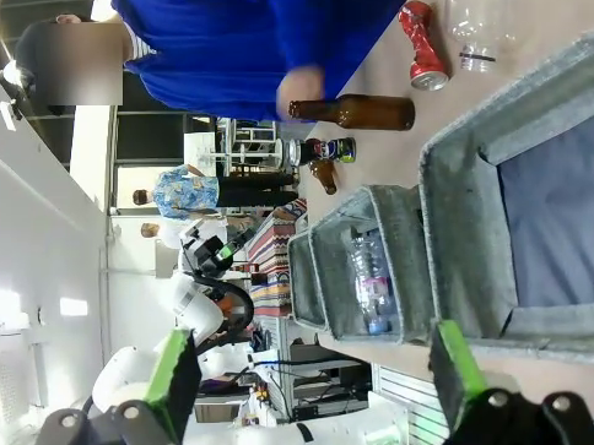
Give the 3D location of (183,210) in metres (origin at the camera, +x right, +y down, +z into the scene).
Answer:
(-1.177, -0.123, 4.484)

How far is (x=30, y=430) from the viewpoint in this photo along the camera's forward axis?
103.89 inches

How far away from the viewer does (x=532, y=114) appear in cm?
37.9

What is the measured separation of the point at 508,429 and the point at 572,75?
1.016 ft

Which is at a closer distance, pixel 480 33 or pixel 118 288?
pixel 480 33

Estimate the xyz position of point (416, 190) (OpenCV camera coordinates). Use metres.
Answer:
(0.165, -0.043, 0.592)

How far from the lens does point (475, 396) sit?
0.097 meters

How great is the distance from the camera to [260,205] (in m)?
4.597

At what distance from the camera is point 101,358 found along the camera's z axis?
17.059ft

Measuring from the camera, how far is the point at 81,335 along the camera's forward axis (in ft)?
14.563

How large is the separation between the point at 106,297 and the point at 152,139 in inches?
94.50

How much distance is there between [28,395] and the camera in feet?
9.100

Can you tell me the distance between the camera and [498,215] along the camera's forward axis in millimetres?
458

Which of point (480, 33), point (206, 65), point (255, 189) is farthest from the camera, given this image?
point (255, 189)

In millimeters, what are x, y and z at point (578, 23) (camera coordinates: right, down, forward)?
(261, -183, 322)

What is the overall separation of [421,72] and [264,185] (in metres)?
4.038

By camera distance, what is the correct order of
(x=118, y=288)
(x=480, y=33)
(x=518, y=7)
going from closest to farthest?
(x=518, y=7)
(x=480, y=33)
(x=118, y=288)

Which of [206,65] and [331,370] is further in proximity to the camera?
[331,370]

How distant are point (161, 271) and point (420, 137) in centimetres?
587.6

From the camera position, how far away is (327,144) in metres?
0.906

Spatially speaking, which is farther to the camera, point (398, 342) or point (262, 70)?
point (262, 70)

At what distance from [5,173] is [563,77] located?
3.384m

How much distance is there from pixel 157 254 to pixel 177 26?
18.388 feet
